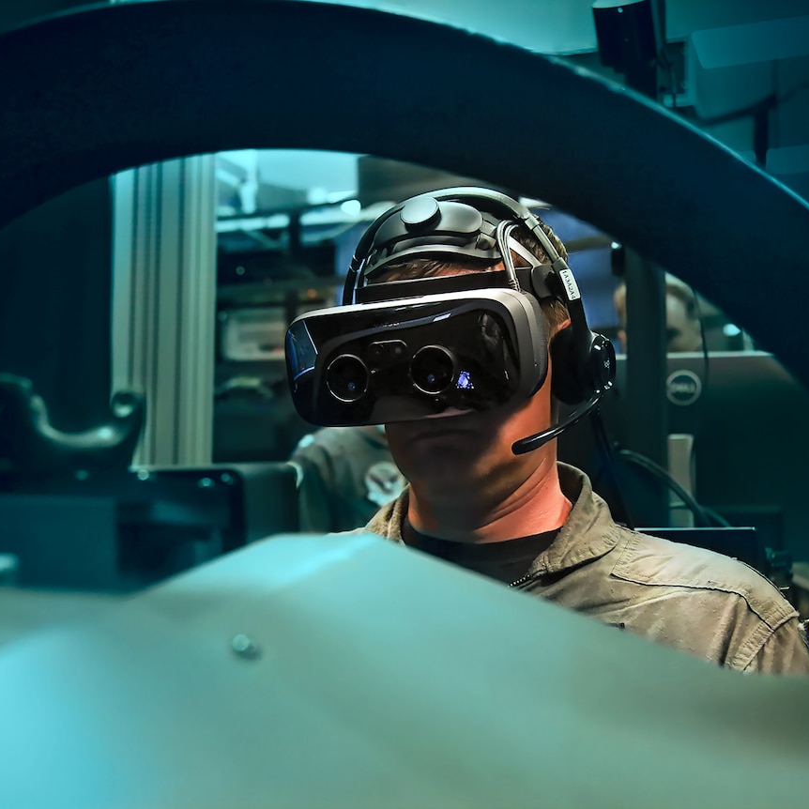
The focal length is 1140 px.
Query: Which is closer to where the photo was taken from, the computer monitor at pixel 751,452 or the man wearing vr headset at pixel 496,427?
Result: The man wearing vr headset
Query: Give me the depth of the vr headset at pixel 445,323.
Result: Around 821 mm
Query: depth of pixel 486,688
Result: Around 475 mm
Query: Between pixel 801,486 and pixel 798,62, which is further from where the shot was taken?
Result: Pixel 801,486
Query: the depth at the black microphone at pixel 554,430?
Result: Around 985 mm
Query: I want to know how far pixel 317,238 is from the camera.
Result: Around 1799 mm
